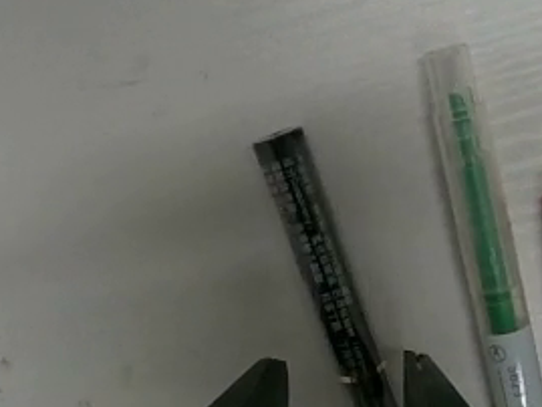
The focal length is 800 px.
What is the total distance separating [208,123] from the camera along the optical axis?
0.154 metres

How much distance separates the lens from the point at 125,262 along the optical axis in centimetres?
16.2

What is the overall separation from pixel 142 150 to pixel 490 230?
6.8cm

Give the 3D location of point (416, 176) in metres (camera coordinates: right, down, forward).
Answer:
(0.028, -0.005, 0.149)

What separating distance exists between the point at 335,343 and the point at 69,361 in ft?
0.183

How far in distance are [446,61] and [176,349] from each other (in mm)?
78

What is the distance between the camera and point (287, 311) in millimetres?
159

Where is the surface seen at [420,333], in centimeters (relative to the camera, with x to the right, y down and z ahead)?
(3.0, 2.6, 15.5)

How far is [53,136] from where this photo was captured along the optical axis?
0.159 meters

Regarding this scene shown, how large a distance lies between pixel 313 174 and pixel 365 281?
0.023 meters

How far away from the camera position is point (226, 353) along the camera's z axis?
0.535 ft

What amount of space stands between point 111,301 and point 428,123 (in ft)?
0.237

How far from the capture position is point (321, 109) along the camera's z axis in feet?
0.491

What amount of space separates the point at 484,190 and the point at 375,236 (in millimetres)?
23

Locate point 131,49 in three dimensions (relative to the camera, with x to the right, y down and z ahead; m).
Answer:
(-0.025, -0.028, 0.153)

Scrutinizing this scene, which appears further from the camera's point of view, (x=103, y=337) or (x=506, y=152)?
(x=103, y=337)

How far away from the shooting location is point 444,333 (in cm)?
15.5

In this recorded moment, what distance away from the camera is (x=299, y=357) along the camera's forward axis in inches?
6.33

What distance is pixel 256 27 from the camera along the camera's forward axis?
14.9 centimetres
